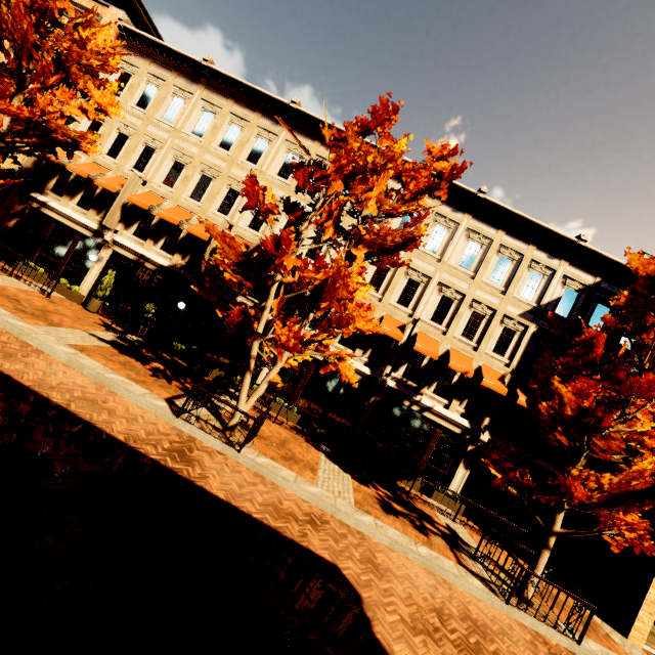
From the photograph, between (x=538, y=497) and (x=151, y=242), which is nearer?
(x=538, y=497)

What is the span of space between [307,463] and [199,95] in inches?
723

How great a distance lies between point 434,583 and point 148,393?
9064 millimetres

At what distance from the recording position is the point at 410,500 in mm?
12594

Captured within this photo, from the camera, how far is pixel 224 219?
15227 millimetres

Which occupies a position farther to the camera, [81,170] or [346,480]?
[81,170]

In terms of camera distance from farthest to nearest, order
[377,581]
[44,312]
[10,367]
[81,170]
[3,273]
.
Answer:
[81,170]
[3,273]
[44,312]
[10,367]
[377,581]

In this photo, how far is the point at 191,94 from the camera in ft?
55.7

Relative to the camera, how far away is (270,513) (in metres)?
7.18

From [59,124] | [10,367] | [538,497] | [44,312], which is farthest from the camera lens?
[44,312]

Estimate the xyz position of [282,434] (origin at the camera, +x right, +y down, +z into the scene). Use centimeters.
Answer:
(-169, 406, 1244)

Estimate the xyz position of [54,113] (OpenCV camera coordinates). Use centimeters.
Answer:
(-846, -665, 1016)

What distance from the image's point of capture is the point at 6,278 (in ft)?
44.3

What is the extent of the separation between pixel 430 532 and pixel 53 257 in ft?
67.9

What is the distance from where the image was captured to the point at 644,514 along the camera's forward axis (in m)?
11.6

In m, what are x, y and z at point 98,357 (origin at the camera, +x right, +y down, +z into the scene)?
(-7.28, 0.96, 10.42)

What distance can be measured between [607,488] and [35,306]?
1910 cm

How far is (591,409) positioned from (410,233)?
6.57m

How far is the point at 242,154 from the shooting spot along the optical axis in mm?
16641

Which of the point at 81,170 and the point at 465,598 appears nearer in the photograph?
the point at 465,598

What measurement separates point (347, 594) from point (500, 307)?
13530mm

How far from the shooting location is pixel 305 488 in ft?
29.1

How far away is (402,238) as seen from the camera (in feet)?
31.9
